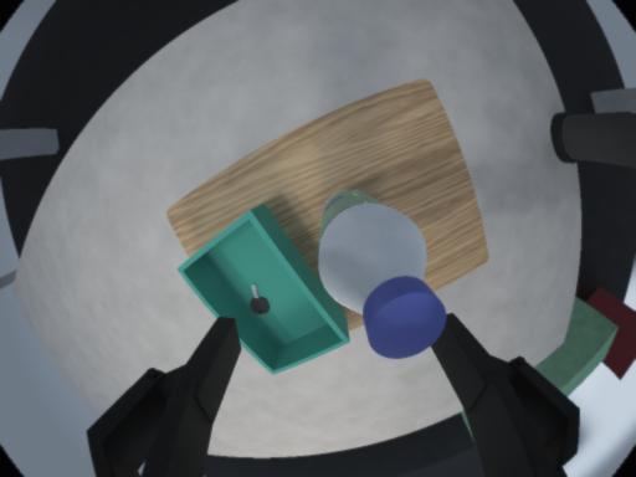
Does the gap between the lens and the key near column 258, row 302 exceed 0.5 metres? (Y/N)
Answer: N
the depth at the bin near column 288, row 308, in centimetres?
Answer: about 30.3 centimetres
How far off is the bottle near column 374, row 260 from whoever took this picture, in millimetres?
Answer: about 99 millimetres
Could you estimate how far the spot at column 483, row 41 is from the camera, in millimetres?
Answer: about 193 millimetres
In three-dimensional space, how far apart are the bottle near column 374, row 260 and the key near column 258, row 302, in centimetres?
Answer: about 23.5 centimetres
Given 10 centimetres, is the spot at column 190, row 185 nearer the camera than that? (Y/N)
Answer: N
